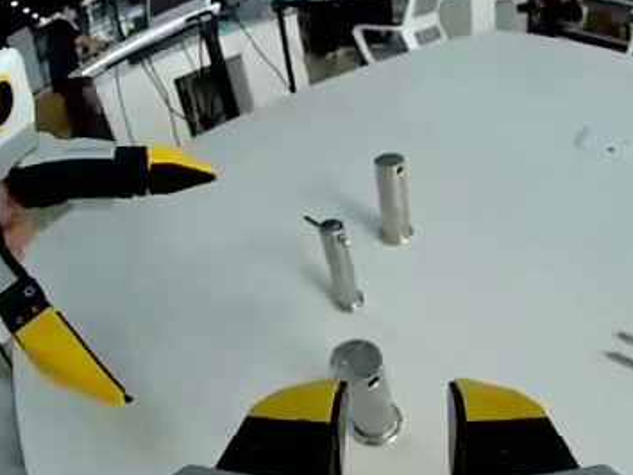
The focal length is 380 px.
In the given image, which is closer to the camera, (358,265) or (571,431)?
(571,431)

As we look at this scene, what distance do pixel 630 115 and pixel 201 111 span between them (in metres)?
2.35

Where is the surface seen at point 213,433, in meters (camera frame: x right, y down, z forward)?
(-0.060, 0.106, 0.183)

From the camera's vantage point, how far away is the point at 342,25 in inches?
84.74

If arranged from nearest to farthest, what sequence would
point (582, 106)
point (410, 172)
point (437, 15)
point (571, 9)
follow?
point (410, 172) < point (582, 106) < point (437, 15) < point (571, 9)

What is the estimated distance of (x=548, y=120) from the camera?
0.38 meters

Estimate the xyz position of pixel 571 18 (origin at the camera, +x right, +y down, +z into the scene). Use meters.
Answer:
(2.396, -2.134, 2.597)

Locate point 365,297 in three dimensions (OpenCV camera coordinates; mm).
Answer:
(31, 38, 237)

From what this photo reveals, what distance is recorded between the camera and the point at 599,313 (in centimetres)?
17.8

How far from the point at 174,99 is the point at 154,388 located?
72.88 inches

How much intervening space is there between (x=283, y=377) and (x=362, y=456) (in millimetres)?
65

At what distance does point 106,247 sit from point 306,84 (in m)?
2.02

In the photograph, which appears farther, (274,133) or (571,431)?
(274,133)

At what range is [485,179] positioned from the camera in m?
0.31

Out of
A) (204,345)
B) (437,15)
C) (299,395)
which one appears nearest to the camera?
(299,395)

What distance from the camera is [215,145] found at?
1.610 ft

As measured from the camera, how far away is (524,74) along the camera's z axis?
519 millimetres

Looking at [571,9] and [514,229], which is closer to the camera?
[514,229]

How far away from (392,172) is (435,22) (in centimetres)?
224.6

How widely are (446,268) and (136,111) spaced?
1868 mm

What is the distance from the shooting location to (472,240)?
254mm

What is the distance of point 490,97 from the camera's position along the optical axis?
0.46 m

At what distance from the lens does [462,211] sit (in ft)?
0.92
